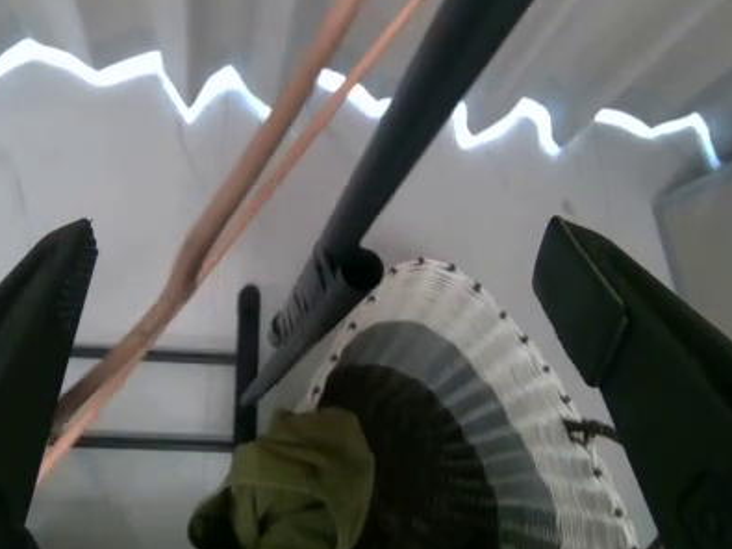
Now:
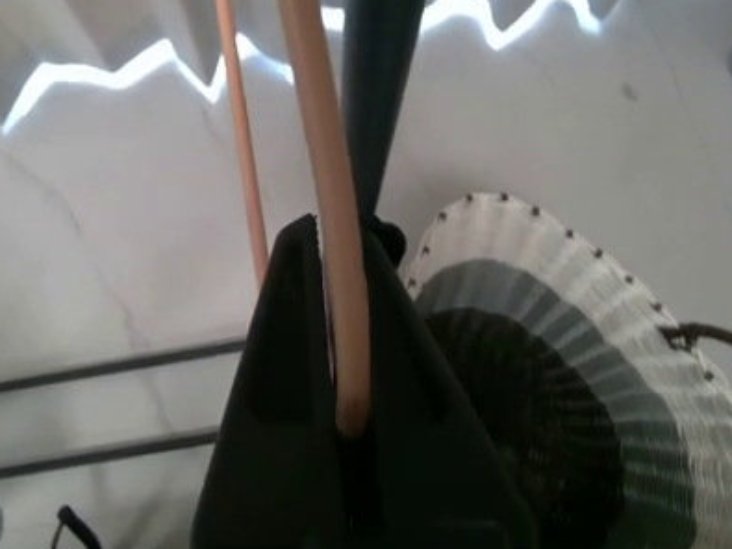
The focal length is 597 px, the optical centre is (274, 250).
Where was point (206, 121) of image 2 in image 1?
[180, 138]
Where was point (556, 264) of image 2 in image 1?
[483, 341]
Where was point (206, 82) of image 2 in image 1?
[187, 103]
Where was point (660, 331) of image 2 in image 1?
[563, 422]
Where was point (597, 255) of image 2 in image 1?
[523, 340]
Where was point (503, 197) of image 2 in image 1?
[450, 267]
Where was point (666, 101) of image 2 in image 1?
[596, 224]
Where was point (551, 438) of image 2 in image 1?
[438, 510]
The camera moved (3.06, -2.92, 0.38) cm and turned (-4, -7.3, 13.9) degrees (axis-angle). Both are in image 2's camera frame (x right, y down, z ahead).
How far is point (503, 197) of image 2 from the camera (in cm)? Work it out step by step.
Same point in image 1: (450, 267)
Lens distortion: small
Corrected for the turn = (450, 267) rotated by (4, 7.3, -13.9) degrees = (530, 171)
Shift in x = 530 - 503 = 27 px
Pixels from centre = 530 - 274 = 256 px
Depth = (focal length * move right - pixels from centre * move ahead) / shift = (597 * 3.06 - 256 * 0.38) / 27 = (1826.82 - 97.28) / 27 = 1729.54 / 27 = 64.1 cm
